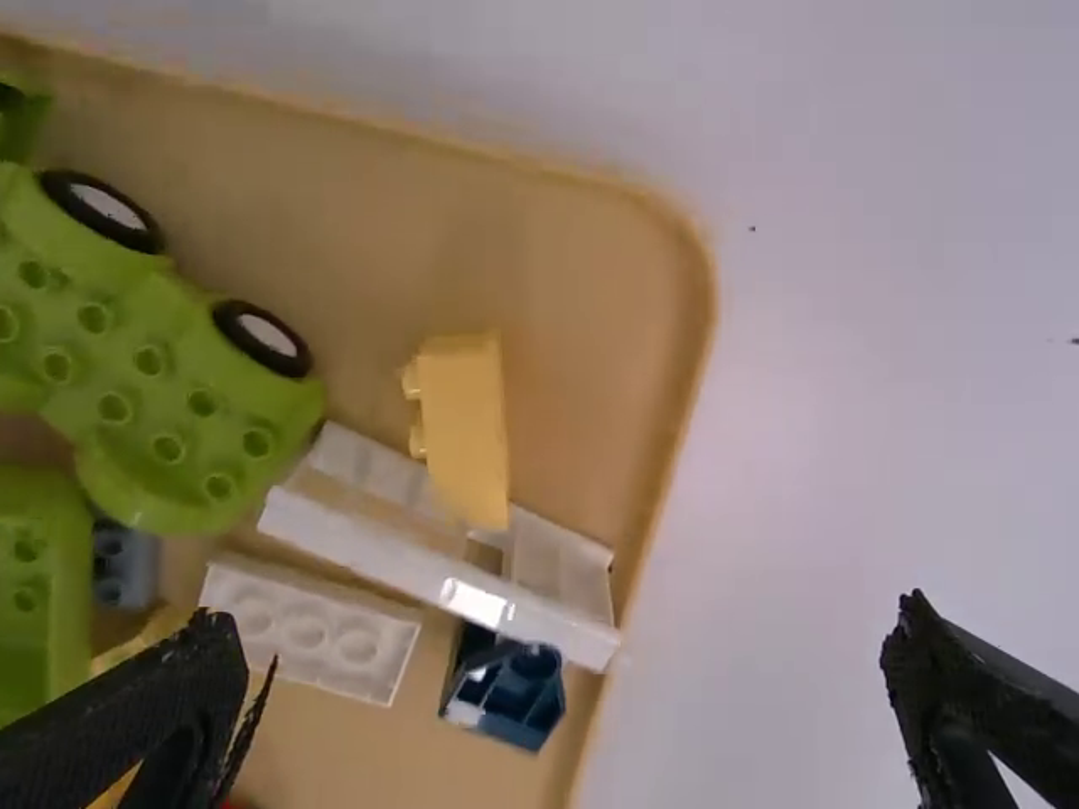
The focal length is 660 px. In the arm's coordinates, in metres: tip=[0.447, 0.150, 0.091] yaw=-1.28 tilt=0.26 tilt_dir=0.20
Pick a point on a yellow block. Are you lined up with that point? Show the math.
Yellow block: pixel (461, 425)
Spot straight below the gripper: (548, 453)
Gap right in the image ≈ -0.024 m
Gap up in the image ≈ 0.015 m
Image right, in the arm's axes = (cos(yaw), sin(yaw)) = (cos(-1.28), sin(-1.28)) = (0.287, -0.958)
Image up, in the arm's axes = (-sin(yaw), cos(yaw)) = (0.958, 0.287)
Move = gap right × image right + gap up × image up = -0.024 × (0.287, -0.958) + 0.015 × (0.958, 0.287) = (0.007, 0.027) m
New position = tip + move = (0.447, 0.150) + (0.007, 0.027) = (0.454, 0.177) m
Length of the move = √(0.007² + 0.027²) = 0.028 m
Lined up (within 0.02 m)? 0.028 ≥ 0.02, so no
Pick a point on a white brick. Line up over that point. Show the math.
White brick: pixel (311, 629)
Spot straight below the gripper: (548, 453)
Gap right in the image ≈ -0.076 m
Gap up in the image ≈ -0.055 m
Image right, in the arm's axes = (cos(yaw), sin(yaw)) = (cos(-1.28), sin(-1.28)) = (0.287, -0.958)
Image up, in the arm's axes = (-sin(yaw), cos(yaw)) = (0.958, 0.287)
Move = gap right × image right + gap up × image up = -0.076 × (0.287, -0.958) + (-0.055) × (0.958, 0.287) = (-0.075, 0.057) m
New position = tip + move = (0.447, 0.150) + (-0.075, 0.057) = (0.372, 0.207) m
Length of the move = √((-0.075)² + 0.057²) = 0.094 m
Lined up to begin with (within 0.02 m)? 0.094 ≥ 0.02, so no
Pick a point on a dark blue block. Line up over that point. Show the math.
Dark blue block: pixel (506, 690)
Spot straight below the gripper: (548, 453)
Gap right in the image ≈ -0.014 m
Gap up in the image ≈ -0.064 m
Image right, in the arm's axes = (cos(yaw), sin(yaw)) = (cos(-1.28), sin(-1.28)) = (0.287, -0.958)
Image up, in the arm's axes = (-sin(yaw), cos(yaw)) = (0.958, 0.287)
Move = gap right × image right + gap up × image up = -0.014 × (0.287, -0.958) + (-0.064) × (0.958, 0.287) = (-0.065, -0.005) m
New position = tip + move = (0.447, 0.150) + (-0.065, -0.005) = (0.382, 0.145) m
Length of the move = √((-0.065)² + (-0.005)²) = 0.065 m
Lined up to begin with (within 0.02 m)? 0.065 ≥ 0.02, so no
